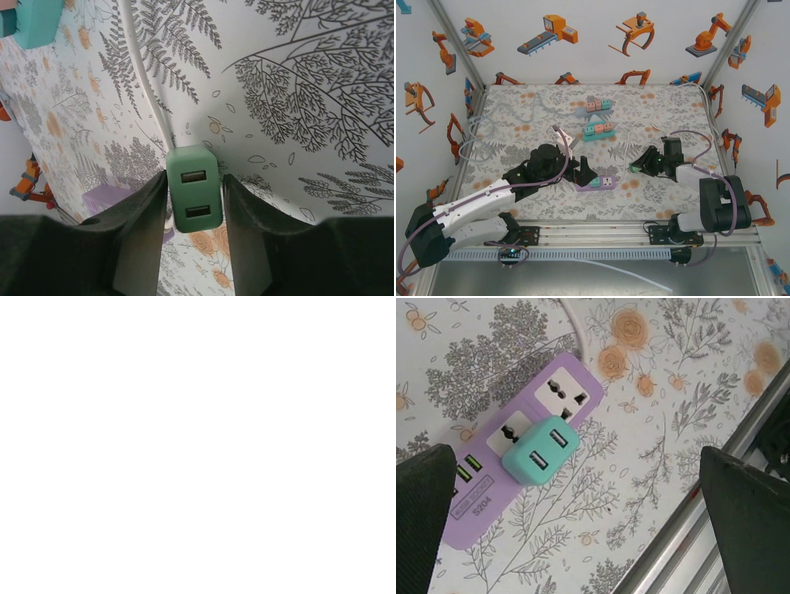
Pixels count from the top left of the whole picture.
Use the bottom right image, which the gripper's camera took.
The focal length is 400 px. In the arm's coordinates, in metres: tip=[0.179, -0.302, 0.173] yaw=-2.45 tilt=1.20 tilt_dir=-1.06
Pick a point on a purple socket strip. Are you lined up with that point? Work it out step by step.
Purple socket strip: at (478, 499)
Spot straight below the gripper: (495, 481)
Gap right in the picture ≈ -0.010 m
Gap up in the picture ≈ -0.012 m
Picture right, in the arm's axes = (cos(yaw), sin(yaw)) = (cos(-2.45), sin(-2.45)) = (-0.770, -0.638)
Picture up, in the arm's axes = (-sin(yaw), cos(yaw)) = (0.638, -0.770)
Move = gap right × picture right + gap up × picture up = -0.010 × (-0.770, -0.638) + (-0.012) × (0.638, -0.770) = (0.000, 0.016) m
New position = tip + move = (0.179, -0.302) + (0.000, 0.016) = (0.179, -0.286) m
Length of the move = √(0.000² + 0.016²) = 0.016 m
Lined up (within 0.02 m)? 0.016 < 0.02, so yes
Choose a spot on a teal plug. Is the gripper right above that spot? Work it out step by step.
Teal plug: at (539, 450)
Spot straight below the gripper: (495, 481)
Gap right in the picture ≈ 0.014 m
Gap up in the picture ≈ 0.016 m
Picture right, in the arm's axes = (cos(yaw), sin(yaw)) = (cos(-2.45), sin(-2.45)) = (-0.770, -0.638)
Picture up, in the arm's axes = (-sin(yaw), cos(yaw)) = (0.638, -0.770)
Move = gap right × picture right + gap up × picture up = 0.014 × (-0.770, -0.638) + 0.016 × (0.638, -0.770) = (-0.001, -0.021) m
New position = tip + move = (0.179, -0.302) + (-0.001, -0.021) = (0.178, -0.323) m
Length of the move = √((-0.001)² + (-0.021)²) = 0.021 m
Lined up (within 0.02 m)? 0.021 ≥ 0.02, so no
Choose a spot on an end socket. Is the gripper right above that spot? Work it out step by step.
End socket: at (569, 395)
Spot straight below the gripper: (495, 481)
Gap right in the picture ≈ 0.052 m
Gap up in the picture ≈ 0.066 m
Picture right, in the arm's axes = (cos(yaw), sin(yaw)) = (cos(-2.45), sin(-2.45)) = (-0.770, -0.638)
Picture up, in the arm's axes = (-sin(yaw), cos(yaw)) = (0.638, -0.770)
Move = gap right × picture right + gap up × picture up = 0.052 × (-0.770, -0.638) + 0.066 × (0.638, -0.770) = (0.002, -0.084) m
New position = tip + move = (0.179, -0.302) + (0.002, -0.084) = (0.181, -0.386) m
Length of the move = √(0.002² + (-0.084)²) = 0.084 m
Lined up (within 0.02 m)? 0.084 ≥ 0.02, so no
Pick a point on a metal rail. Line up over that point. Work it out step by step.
Metal rail: at (750, 427)
Spot straight below the gripper: (495, 481)
Gap right in the picture ≈ 0.273 m
Gap up in the picture ≈ 0.070 m
Picture right, in the arm's axes = (cos(yaw), sin(yaw)) = (cos(-2.45), sin(-2.45)) = (-0.770, -0.638)
Picture up, in the arm's axes = (-sin(yaw), cos(yaw)) = (0.638, -0.770)
Move = gap right × picture right + gap up × picture up = 0.273 × (-0.770, -0.638) + 0.070 × (0.638, -0.770) = (-0.166, -0.228) m
New position = tip + move = (0.179, -0.302) + (-0.166, -0.228) = (0.013, -0.530) m
Length of the move = √((-0.166)² + (-0.228)²) = 0.282 m
Lined up before the move (within 0.02 m)? 0.282 ≥ 0.02, so no
